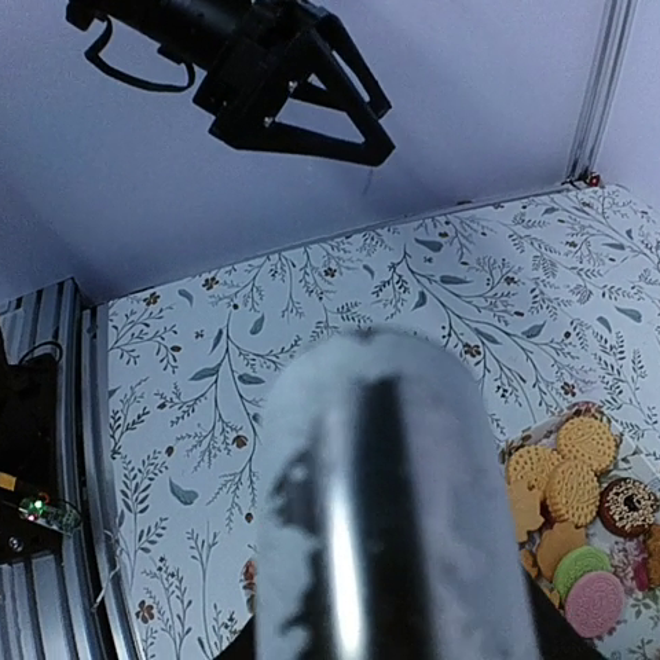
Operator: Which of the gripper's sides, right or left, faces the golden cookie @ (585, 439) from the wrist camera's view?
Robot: right
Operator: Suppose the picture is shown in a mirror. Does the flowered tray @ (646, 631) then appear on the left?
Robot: yes
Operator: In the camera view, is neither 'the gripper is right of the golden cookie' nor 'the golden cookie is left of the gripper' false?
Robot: no
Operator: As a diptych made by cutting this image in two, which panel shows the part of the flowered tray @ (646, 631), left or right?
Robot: right
